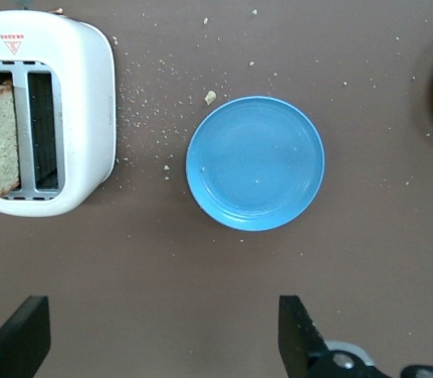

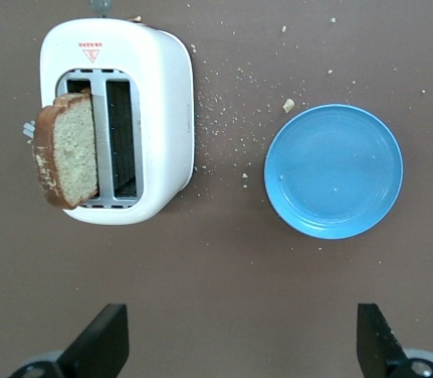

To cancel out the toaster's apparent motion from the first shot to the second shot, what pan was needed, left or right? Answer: Right
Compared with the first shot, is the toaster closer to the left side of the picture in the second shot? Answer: No
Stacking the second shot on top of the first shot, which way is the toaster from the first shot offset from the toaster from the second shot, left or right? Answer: Left
